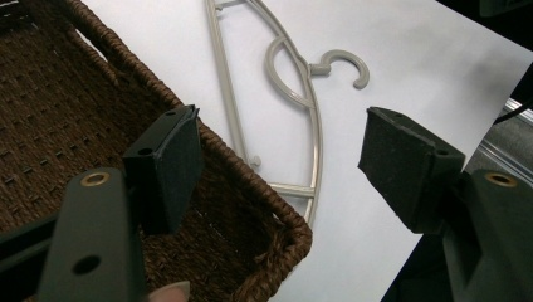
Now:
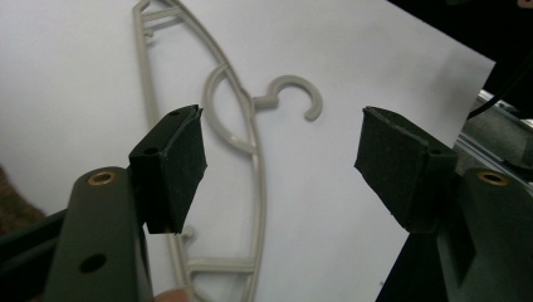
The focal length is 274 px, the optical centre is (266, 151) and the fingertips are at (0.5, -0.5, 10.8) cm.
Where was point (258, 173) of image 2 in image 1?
[315, 124]
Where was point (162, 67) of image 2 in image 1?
[229, 36]
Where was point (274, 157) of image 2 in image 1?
[328, 114]
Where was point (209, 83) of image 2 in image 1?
[270, 51]
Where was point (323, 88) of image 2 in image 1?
[370, 64]
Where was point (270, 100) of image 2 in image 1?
[324, 68]
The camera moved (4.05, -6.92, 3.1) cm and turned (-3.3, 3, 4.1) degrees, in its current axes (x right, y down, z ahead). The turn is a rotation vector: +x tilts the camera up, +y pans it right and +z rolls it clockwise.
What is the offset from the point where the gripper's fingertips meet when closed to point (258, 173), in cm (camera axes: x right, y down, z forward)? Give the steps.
In image 1: (315, 124)
Lens distortion: small
With the camera's turn undone = (315, 124) rotated by (3.3, -3, -4.1) degrees = (298, 105)
Disparity in y = 105 - 173 = -68 px
Pixels from centre = 105 - 151 = -46 px
Depth = (focal length * move down - pixels from centre * move ahead) / disparity = (274 * (-6.92) - (-46) * 3.1) / (-68) = (-1896.08 - (-142.6)) / (-68) = -1753.48 / (-68) = 25.8 cm
Right of the camera = (x - centre x) * depth / focal length = (258 - 266) * 25.8 / 274 = -0.8 cm
Down from the camera = (y - centre y) * depth / focal length = (173 - 151) * 25.8 / 274 = 2.1 cm
From the fingertips = (right, down, depth) - fingertips = (-0.8, 2.1, 25.8) - (0.5, -0.5, 10.8) = (-1.3, 2.6, 15.0) cm
Between the fingers? no
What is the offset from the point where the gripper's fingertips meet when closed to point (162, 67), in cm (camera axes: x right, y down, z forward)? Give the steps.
In image 1: (229, 36)
Lens distortion: small
With the camera's turn undone = (229, 36) rotated by (3.3, -3, -4.1) degrees = (204, 19)
Disparity in y = 19 - 67 = -48 px
Pixels from centre = 19 - 151 = -132 px
Depth = (focal length * move down - pixels from centre * move ahead) / disparity = (274 * (-6.92) - (-132) * 3.1) / (-48) = (-1896.08 - (-409.2)) / (-48) = -1486.88 / (-48) = 31.0 cm
Right of the camera = (x - centre x) * depth / focal length = (162 - 266) * 31.0 / 274 = -11.8 cm
Down from the camera = (y - centre y) * depth / focal length = (67 - 151) * 31.0 / 274 = -9.5 cm
From the fingertips = (right, down, depth) - fingertips = (-11.8, -9.5, 31.0) - (0.5, -0.5, 10.8) = (-12.3, -9.0, 20.2) cm
Between the fingers? no
